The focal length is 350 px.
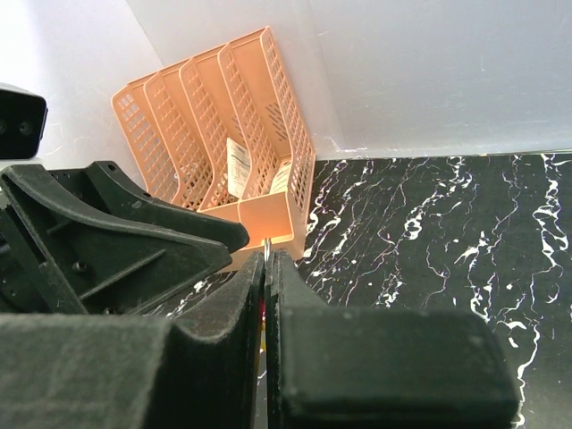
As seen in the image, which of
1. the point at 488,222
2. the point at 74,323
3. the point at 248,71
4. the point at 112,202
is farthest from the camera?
the point at 248,71

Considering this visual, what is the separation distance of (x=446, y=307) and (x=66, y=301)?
366 millimetres

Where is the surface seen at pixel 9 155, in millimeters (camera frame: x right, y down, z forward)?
(-167, -38, 210)

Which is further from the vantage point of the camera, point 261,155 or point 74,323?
point 261,155

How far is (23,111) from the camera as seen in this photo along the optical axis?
0.21 meters

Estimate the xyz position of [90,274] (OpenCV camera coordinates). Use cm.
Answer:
(-10.6, 3.1, 18.9)

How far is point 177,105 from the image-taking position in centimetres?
72.8

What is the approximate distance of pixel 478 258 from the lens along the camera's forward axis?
424 millimetres

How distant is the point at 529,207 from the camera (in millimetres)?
451

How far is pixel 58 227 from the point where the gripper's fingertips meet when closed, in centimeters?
11.5

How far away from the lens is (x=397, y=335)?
1.29 inches

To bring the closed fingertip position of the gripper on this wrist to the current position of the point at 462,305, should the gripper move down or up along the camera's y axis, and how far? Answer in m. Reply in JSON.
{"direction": "down", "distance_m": 0.080}

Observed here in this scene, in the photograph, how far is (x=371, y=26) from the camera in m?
0.55

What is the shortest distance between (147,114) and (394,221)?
0.55 m

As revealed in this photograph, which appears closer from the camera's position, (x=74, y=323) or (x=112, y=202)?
(x=74, y=323)

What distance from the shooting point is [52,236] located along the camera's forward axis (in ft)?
0.59

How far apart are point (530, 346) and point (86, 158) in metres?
0.77

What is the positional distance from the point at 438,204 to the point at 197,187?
46.7cm

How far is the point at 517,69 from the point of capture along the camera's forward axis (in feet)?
1.62

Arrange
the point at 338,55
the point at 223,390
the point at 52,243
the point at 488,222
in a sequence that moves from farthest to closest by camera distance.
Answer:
the point at 338,55 → the point at 488,222 → the point at 52,243 → the point at 223,390

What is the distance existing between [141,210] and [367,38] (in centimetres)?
49.6

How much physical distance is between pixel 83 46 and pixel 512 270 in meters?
0.81

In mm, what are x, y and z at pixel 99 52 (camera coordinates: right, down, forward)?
(-379, -336, 705)

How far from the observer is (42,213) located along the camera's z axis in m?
0.18

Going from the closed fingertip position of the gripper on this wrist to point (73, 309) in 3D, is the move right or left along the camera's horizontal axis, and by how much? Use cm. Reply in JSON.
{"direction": "left", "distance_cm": 10.0}

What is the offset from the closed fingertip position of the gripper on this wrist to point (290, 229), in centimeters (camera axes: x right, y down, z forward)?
(1.4, 0.0, 37.3)

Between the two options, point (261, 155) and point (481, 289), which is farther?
point (261, 155)
